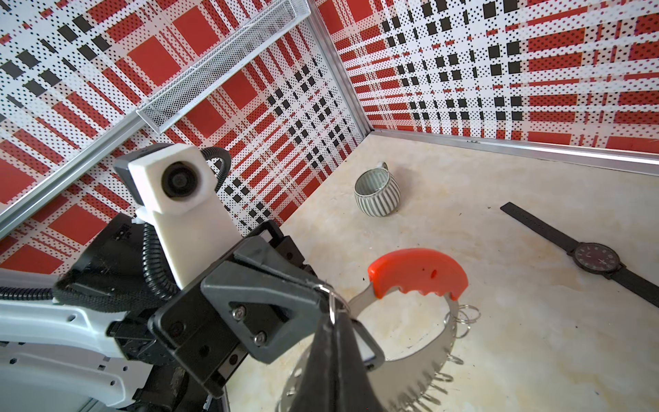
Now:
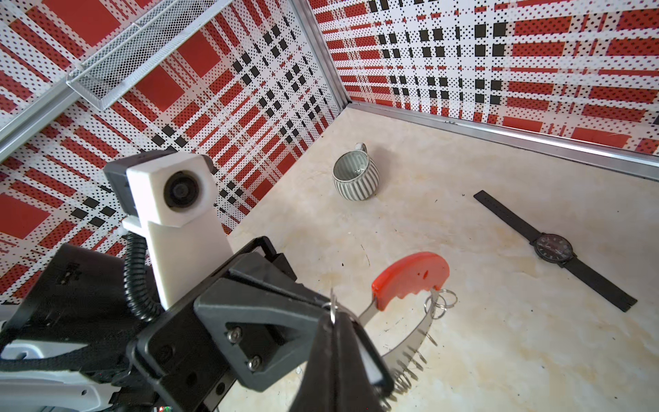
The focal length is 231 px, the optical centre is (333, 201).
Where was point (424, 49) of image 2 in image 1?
[441, 74]
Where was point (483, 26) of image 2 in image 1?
[496, 47]
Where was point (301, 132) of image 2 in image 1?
[326, 157]
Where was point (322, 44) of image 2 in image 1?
[346, 79]
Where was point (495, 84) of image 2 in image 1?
[515, 100]
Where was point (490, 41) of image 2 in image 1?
[505, 60]
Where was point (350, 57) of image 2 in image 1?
[372, 88]
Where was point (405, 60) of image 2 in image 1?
[423, 87]
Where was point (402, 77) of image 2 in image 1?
[421, 102]
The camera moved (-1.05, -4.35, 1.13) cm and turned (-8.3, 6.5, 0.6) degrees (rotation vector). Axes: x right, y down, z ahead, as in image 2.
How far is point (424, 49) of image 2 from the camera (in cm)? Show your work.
Same point in image 1: (441, 74)
Lens distortion: small, but non-square pixels can throw off triangulation
Depth by eye: about 50.2 cm
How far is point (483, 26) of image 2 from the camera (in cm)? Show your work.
Same point in image 1: (496, 47)
Lens distortion: small, but non-square pixels can throw off triangulation
Depth by eye: about 39.7 cm
